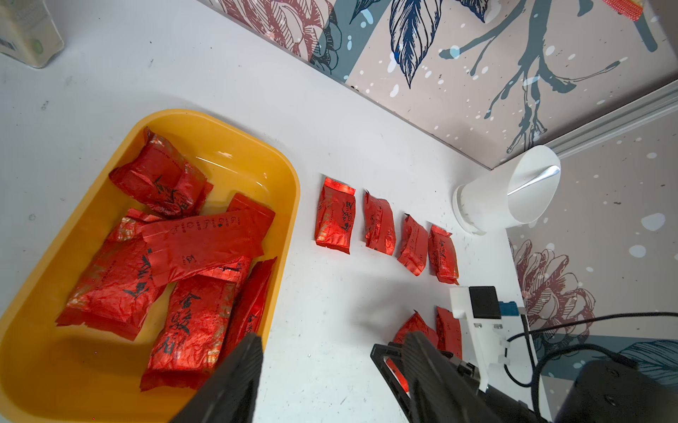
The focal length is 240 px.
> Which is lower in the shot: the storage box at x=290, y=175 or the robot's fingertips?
the robot's fingertips
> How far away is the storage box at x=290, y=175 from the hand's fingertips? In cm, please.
21.9 cm
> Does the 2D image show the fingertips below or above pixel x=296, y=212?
below
